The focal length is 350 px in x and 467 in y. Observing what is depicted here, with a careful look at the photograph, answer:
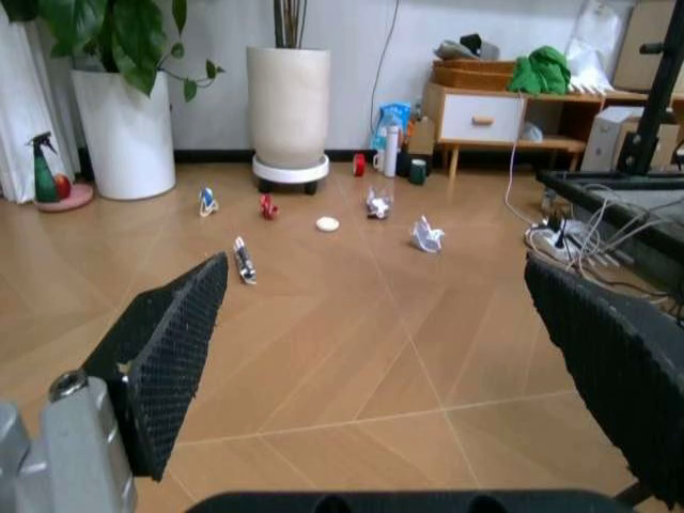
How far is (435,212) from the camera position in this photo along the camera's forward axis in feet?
5.396

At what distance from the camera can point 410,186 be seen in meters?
1.898

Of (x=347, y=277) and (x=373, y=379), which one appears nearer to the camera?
(x=373, y=379)

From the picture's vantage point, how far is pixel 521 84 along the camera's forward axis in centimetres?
197.5

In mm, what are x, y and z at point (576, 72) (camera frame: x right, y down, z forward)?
(1521, -889, 2159)

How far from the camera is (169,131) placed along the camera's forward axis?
1.647 meters

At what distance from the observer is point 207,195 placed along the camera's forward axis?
1500mm

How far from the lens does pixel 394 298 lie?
1.078m

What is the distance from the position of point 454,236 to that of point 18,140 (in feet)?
6.018

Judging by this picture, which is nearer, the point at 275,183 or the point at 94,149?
the point at 94,149

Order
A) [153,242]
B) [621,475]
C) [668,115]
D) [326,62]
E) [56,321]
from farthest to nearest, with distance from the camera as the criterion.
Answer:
[668,115], [326,62], [153,242], [56,321], [621,475]

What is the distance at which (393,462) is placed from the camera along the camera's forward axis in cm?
65.9

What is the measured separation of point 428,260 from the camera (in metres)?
1.275

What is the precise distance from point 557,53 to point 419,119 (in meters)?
0.843

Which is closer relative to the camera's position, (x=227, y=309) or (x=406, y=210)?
(x=227, y=309)

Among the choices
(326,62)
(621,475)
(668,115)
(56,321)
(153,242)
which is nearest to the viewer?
(621,475)

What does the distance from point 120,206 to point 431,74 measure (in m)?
1.798

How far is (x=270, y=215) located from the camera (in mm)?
1454

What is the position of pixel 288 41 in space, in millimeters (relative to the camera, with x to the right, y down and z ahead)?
(-232, -759, 1595)

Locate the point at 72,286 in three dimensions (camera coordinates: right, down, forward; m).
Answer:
(-0.808, 0.065, 1.035)

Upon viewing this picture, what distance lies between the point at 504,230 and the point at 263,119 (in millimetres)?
1156

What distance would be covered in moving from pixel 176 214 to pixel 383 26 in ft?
4.580

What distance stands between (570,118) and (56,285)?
2770 mm
